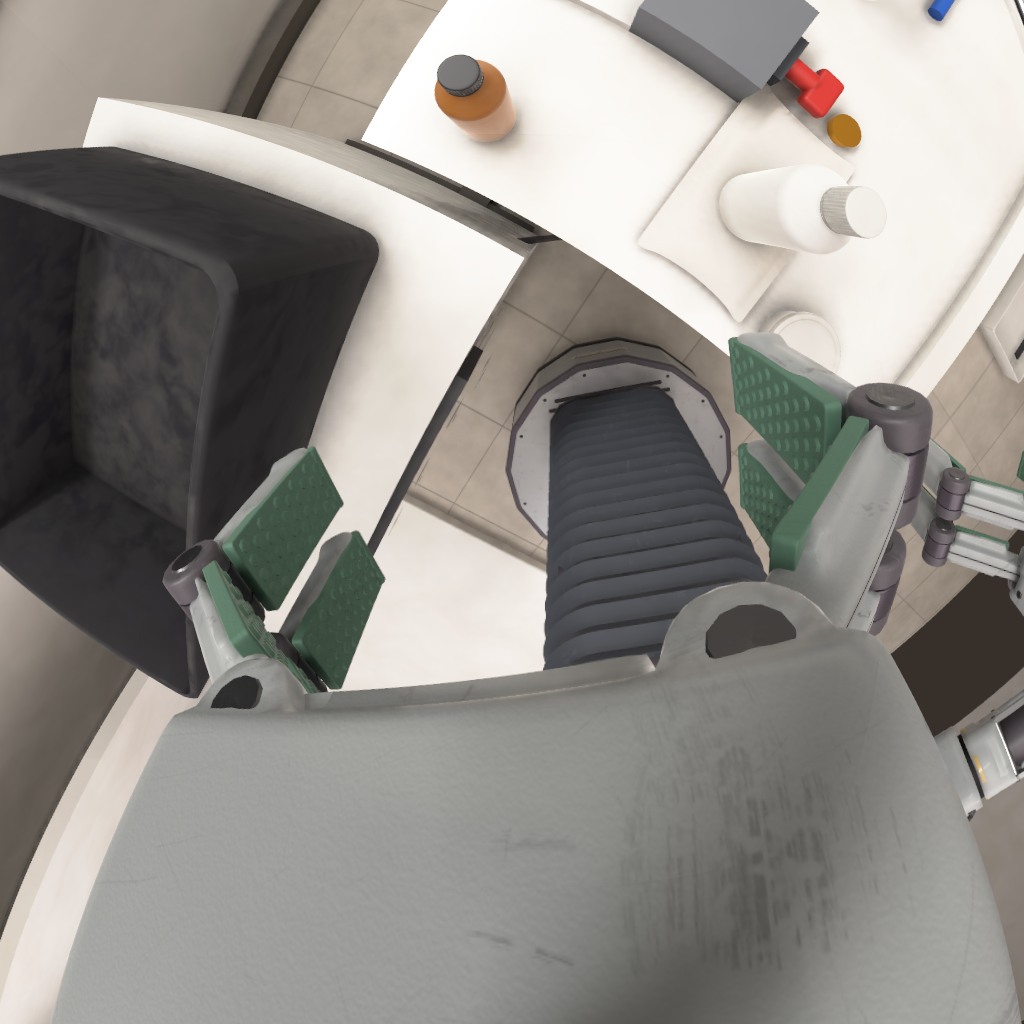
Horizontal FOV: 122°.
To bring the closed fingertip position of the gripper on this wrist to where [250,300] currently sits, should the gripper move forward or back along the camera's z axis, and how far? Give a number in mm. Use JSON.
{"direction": "forward", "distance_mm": 100}

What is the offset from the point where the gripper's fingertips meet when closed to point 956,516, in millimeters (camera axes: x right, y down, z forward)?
(209, 13, 34)

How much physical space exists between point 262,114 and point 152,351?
3.475 feet

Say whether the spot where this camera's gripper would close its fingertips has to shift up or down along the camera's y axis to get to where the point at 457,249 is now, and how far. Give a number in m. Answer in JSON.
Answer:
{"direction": "up", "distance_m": 0.241}

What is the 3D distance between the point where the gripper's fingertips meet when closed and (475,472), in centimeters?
141.4

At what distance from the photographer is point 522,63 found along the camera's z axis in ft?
0.982

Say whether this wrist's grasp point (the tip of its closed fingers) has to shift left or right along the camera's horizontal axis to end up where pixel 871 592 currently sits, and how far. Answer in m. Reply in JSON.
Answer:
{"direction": "right", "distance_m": 0.062}

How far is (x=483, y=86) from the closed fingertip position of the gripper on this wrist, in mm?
294

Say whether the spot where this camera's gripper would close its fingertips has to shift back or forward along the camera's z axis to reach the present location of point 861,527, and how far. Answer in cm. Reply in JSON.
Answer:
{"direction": "back", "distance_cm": 8.0}

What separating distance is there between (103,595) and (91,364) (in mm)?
326

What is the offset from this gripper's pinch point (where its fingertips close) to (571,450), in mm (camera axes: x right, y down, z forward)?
(108, -107, 780)

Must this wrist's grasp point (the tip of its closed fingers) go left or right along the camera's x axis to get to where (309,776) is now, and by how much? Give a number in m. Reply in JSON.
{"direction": "left", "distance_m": 0.023}

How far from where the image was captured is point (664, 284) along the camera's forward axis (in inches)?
16.19

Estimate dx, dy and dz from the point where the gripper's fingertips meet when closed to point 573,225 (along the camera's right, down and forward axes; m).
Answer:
(0.051, -0.254, 0.260)

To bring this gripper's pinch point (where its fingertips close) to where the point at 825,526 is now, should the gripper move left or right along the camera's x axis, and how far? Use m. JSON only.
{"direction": "right", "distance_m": 0.029}

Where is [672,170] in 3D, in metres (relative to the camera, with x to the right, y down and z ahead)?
(0.147, -0.313, 0.347)

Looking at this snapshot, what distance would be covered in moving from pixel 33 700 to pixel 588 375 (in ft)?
7.423

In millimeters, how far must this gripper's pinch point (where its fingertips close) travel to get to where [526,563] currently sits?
1550

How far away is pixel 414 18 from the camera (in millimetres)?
762

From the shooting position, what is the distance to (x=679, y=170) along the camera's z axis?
0.346 m
